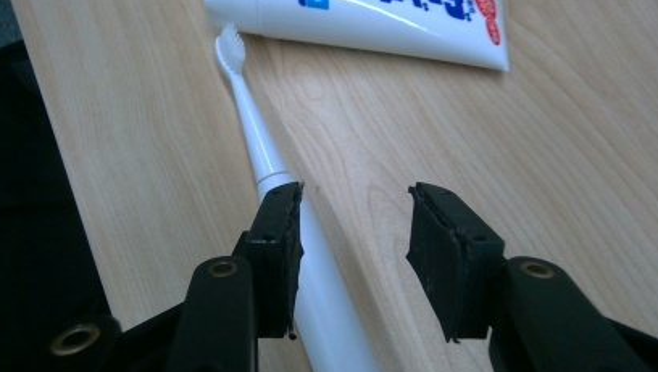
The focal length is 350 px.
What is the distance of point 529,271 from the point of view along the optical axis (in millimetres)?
67

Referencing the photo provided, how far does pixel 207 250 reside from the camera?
16.5cm

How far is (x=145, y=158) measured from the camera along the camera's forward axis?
6.90 inches

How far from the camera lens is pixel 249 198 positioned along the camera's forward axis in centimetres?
17.1

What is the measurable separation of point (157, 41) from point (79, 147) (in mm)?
70

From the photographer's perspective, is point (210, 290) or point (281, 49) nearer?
point (210, 290)

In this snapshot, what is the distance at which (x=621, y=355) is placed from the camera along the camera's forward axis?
4.9cm

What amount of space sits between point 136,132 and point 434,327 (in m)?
0.174

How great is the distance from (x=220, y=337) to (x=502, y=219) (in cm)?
15.3

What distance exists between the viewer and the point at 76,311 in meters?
0.164

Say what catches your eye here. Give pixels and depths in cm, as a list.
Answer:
- toothbrush [252, 123]: 17.0 cm
- toothpaste tube [373, 20]: 16.6 cm

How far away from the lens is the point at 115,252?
0.537 feet

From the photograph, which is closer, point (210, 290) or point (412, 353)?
point (210, 290)

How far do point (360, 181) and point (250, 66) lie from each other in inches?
3.36

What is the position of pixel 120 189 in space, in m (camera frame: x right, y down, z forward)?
(-0.103, 0.002, 0.171)

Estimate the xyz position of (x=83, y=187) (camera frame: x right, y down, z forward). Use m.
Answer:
(-0.121, 0.001, 0.171)

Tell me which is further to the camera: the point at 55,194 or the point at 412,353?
the point at 55,194

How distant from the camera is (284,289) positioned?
0.073 meters
